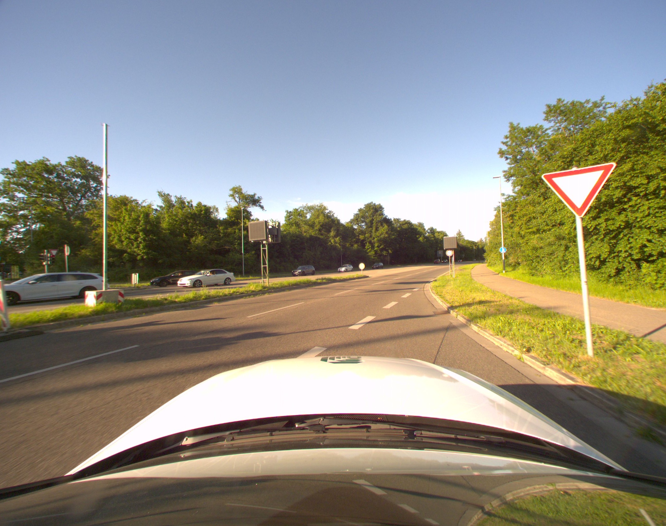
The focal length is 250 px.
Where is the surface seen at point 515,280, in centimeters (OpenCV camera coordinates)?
(1166, 124, 1637)

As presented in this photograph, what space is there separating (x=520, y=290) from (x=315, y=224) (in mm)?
50716

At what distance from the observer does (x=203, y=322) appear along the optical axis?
22.1ft

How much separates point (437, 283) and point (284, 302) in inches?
405

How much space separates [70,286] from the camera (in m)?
13.1

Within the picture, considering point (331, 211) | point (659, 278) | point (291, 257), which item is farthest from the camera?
point (331, 211)

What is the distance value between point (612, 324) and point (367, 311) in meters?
5.59

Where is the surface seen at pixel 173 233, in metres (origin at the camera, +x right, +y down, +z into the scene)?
(-26.56, -4.45, 40.25)

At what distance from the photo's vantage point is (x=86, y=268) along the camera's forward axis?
95.4 feet

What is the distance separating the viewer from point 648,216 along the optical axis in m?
8.90

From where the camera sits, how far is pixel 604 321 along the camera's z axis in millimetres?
5671

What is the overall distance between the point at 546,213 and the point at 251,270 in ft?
119

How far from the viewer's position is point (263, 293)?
12.9m

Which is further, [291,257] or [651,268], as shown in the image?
[291,257]

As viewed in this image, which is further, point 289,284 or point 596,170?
point 289,284

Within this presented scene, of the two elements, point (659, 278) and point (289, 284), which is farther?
point (289, 284)

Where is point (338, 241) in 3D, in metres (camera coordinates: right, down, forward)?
(0.26, -4.75, 59.89)

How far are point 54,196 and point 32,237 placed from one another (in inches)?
260

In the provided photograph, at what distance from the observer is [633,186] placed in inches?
407

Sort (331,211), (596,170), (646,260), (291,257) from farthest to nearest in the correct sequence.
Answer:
1. (331,211)
2. (291,257)
3. (646,260)
4. (596,170)

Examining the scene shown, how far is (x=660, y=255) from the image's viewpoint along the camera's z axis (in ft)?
31.7

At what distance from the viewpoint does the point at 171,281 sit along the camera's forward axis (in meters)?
22.4

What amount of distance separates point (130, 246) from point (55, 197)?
23.9m
